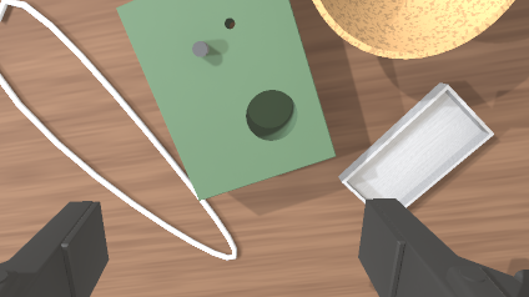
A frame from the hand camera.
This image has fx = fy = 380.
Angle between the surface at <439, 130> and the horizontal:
0 deg
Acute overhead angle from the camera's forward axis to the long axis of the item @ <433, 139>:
48 deg
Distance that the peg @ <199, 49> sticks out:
0.7 centimeters
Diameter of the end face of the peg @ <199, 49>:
0.7 centimeters
